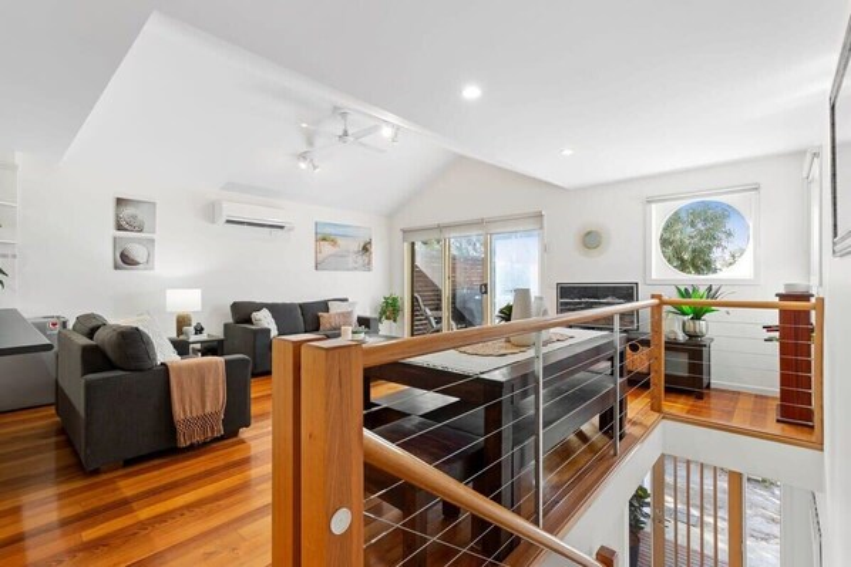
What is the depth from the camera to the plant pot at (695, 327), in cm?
384.4
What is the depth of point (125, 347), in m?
2.49
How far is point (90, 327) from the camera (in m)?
3.07
